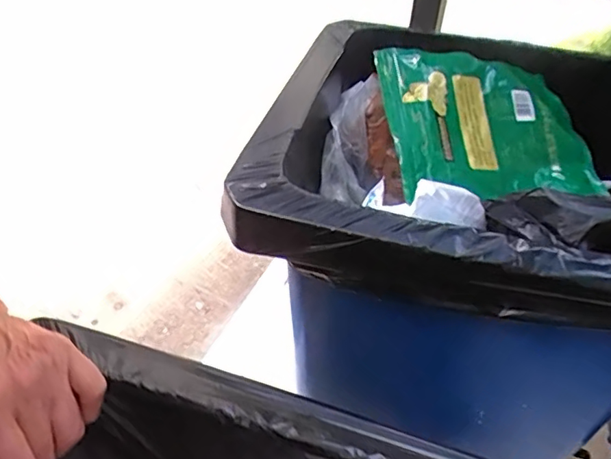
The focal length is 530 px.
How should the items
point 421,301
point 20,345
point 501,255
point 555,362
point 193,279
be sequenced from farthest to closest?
point 193,279
point 555,362
point 421,301
point 501,255
point 20,345

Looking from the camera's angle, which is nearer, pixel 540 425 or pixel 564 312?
pixel 564 312

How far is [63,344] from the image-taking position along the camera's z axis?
319 millimetres

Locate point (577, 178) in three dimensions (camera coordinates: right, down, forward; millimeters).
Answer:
(332, -62, 642)

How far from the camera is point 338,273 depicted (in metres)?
0.492

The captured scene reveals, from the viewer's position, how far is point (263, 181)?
48.4 cm

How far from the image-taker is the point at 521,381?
22.74 inches

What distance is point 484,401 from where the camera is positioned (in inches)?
24.14

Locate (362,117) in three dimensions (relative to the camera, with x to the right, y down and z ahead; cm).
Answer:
(7.0, -14.0, 65.8)

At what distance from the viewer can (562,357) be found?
0.533m

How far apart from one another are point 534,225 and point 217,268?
1.456m

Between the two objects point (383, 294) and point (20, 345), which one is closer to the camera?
point (20, 345)

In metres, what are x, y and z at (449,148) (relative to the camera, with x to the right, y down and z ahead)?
(0.169, -0.095, 0.617)

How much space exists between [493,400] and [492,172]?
0.878 ft

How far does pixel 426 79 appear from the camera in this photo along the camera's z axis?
63.6 cm

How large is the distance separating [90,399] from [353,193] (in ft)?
1.256

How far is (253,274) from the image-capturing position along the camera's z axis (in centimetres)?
182.2

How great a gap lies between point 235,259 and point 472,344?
1.344 metres

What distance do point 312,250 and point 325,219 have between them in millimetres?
38

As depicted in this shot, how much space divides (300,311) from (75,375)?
0.380 meters

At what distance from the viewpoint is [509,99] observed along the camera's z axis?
0.671 metres

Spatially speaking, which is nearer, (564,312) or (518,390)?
(564,312)

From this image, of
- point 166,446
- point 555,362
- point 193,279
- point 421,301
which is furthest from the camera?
point 193,279
